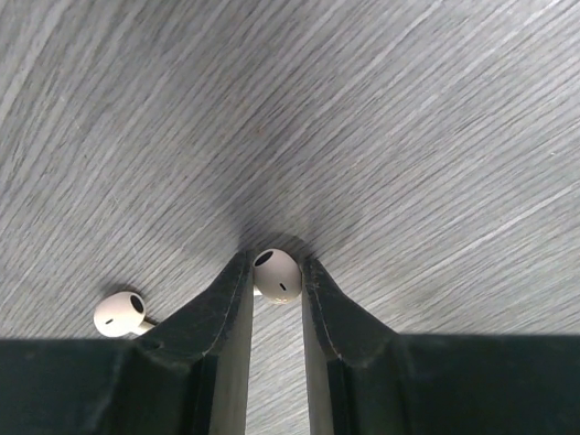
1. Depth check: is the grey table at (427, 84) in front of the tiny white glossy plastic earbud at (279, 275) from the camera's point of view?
yes
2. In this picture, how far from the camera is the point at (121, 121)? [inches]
It's 4.7 inches away.
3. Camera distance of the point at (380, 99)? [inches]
I'd estimate 4.4 inches.
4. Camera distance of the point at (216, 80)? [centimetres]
11.1 centimetres.
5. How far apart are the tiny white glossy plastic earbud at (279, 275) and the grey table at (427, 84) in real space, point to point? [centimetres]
Estimated: 7.3 centimetres.
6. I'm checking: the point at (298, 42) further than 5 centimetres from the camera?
yes
